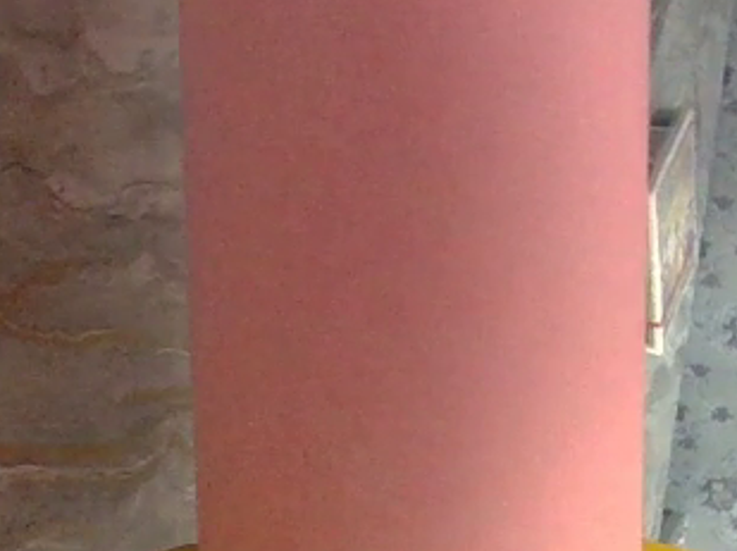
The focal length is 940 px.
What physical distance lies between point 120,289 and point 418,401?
0.318 ft

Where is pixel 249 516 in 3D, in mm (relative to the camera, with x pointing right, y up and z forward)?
(-8, -16, 62)

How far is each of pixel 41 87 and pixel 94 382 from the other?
0.148 feet

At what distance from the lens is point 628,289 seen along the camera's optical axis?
0.203ft

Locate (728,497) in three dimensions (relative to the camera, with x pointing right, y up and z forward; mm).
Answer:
(238, -147, 615)

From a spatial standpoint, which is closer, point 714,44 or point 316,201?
point 316,201

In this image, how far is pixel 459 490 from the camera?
0.057 m

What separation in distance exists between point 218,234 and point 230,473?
1.6 centimetres

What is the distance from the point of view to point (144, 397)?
153 mm

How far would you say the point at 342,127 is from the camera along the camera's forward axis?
5.5 centimetres

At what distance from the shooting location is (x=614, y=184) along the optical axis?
0.060 m

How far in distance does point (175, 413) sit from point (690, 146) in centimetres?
28.5

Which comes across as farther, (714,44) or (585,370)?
(714,44)

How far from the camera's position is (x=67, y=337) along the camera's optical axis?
137 millimetres

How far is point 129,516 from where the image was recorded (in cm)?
15.5

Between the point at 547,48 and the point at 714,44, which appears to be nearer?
the point at 547,48

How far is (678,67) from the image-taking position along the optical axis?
0.415m

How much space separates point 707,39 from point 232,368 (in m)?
0.451

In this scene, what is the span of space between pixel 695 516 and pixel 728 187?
0.224m

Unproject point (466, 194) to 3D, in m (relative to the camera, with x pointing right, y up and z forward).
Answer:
(0.006, 0.005, 0.055)

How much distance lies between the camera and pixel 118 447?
15.0 centimetres
